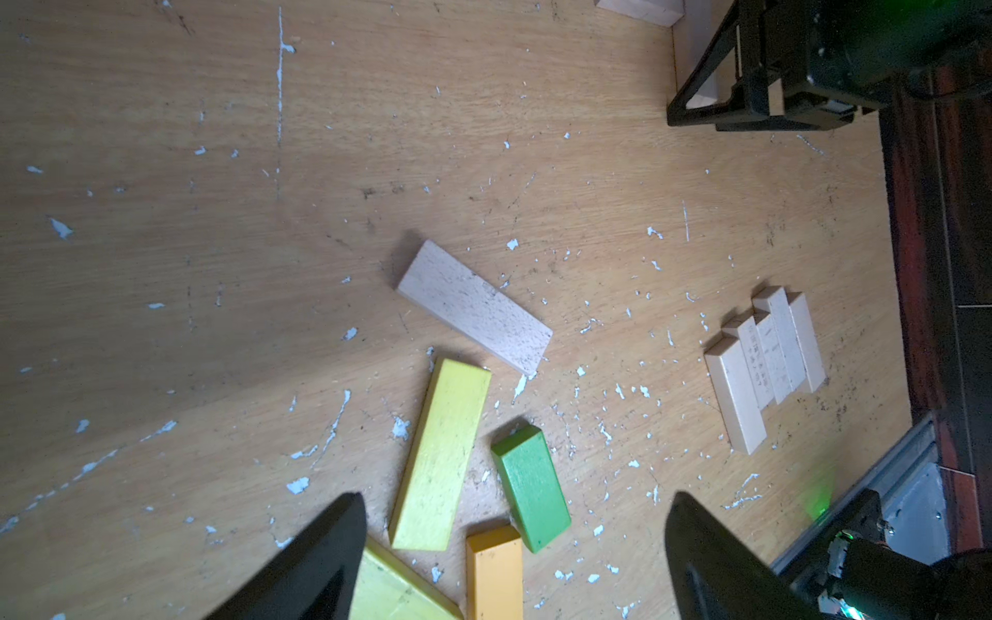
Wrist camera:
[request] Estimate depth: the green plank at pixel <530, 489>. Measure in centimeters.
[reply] 20.1 centimetres
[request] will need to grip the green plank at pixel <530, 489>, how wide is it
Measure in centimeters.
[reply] 3.2 centimetres
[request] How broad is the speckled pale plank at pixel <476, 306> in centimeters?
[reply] 2.9 centimetres
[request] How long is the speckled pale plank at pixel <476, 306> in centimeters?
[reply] 8.9 centimetres
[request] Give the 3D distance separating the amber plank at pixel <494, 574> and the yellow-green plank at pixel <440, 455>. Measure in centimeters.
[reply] 7.2 centimetres
